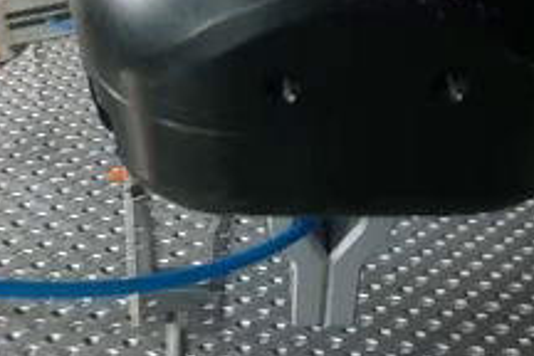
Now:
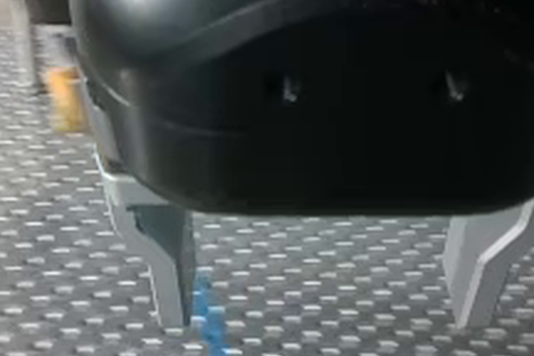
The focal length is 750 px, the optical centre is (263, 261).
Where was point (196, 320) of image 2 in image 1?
hidden
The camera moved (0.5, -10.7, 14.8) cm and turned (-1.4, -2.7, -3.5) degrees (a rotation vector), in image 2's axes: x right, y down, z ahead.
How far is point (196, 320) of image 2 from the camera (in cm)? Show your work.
Same point in image 1: hidden, so can't triangulate
Estimated depth ≈ 39.0 cm
